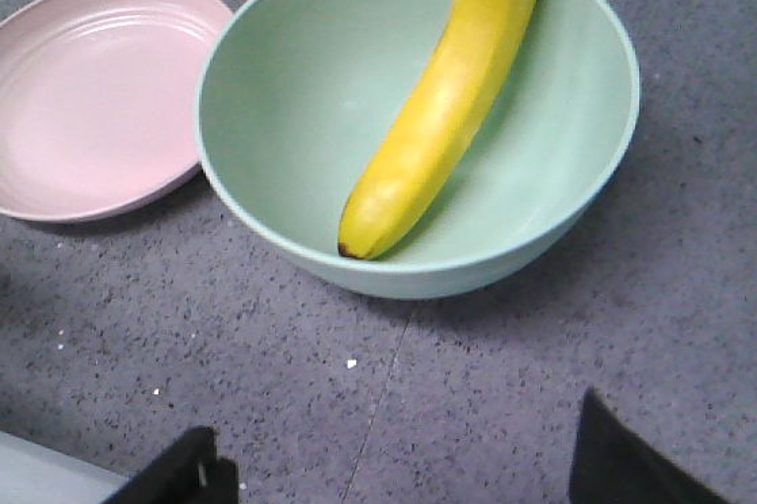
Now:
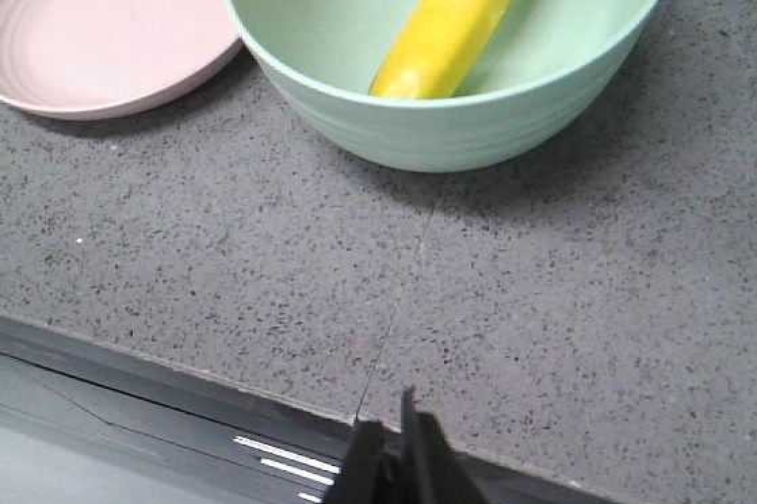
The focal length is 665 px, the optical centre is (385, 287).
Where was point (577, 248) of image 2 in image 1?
[547, 367]
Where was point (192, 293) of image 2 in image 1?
[170, 405]
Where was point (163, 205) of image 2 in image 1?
[142, 310]
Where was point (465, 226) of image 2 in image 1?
[438, 341]
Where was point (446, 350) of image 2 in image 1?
[417, 472]
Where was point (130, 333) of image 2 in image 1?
[110, 447]
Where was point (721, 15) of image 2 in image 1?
[695, 120]
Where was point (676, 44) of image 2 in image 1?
[650, 150]
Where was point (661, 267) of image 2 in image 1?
[628, 390]
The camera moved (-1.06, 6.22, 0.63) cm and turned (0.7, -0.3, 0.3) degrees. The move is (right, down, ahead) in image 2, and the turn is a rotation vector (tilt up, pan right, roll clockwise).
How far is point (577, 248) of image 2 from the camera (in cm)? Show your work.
In image 1: (547, 367)
Lens distortion: small
With the camera's turn undone = (547, 367) rotated by (-0.7, 0.3, -0.3) degrees = (551, 375)
Shift in y = 375 − 248 = 127 px
Pixels from centre = 375 − 287 = 88 px
Depth = (focal length × move down − pixels from centre × move ahead) / shift = (665 × 6.22 − 88 × 0.63) / 127 = (4136.3 − 55.44) / 127 = 4080.86 / 127 = 32.1 cm
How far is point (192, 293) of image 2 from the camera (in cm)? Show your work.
In image 1: (170, 405)
Lens distortion: small
With the camera's turn undone = (170, 405) rotated by (-0.7, 0.3, -0.3) degrees = (174, 414)
Shift in y = 414 − 293 = 121 px
Pixels from centre = 414 − 287 = 127 px
Depth = (focal length × move down − pixels from centre × move ahead) / shift = (665 × 6.22 − 127 × 0.63) / 121 = (4136.3 − 80.01) / 121 = 4056.29 / 121 = 33.5 cm
